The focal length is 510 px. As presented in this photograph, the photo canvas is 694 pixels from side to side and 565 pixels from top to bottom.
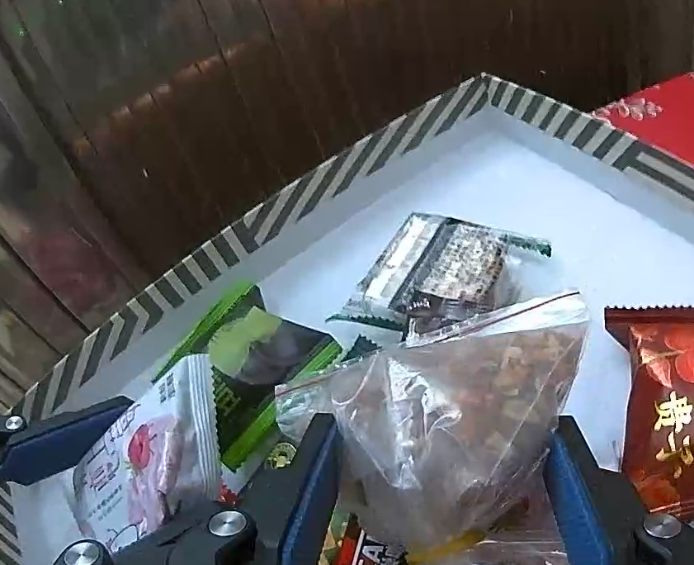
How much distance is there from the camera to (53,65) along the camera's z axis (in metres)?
0.326

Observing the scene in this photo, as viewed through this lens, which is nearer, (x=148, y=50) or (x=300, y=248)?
(x=300, y=248)

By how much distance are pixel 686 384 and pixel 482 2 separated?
417 mm

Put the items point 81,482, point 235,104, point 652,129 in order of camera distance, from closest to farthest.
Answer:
point 81,482 → point 652,129 → point 235,104

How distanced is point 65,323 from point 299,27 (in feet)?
1.164

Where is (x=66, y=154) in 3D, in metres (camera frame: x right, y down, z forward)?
(-0.240, -0.107, 0.373)

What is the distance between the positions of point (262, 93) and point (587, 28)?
352 millimetres

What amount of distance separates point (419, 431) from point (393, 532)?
2.8 cm

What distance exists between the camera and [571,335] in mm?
115

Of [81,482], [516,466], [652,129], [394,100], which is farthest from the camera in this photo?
[394,100]

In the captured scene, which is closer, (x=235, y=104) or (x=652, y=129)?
(x=652, y=129)

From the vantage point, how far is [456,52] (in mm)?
442

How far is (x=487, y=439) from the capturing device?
9.9 cm

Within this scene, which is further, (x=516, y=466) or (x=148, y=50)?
(x=148, y=50)

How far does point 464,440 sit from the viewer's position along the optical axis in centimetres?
10.0

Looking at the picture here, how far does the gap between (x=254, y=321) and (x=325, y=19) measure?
0.999 feet

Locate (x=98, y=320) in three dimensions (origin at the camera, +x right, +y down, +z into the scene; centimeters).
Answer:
(-25.6, 3.5, 47.6)

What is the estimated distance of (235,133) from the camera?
425mm

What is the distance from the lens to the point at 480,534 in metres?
0.099

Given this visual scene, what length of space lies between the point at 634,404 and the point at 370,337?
0.098m

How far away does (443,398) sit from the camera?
4.19 inches

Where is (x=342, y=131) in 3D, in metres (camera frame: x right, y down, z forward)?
(-0.007, -0.139, 0.459)

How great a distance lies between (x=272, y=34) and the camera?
381 mm
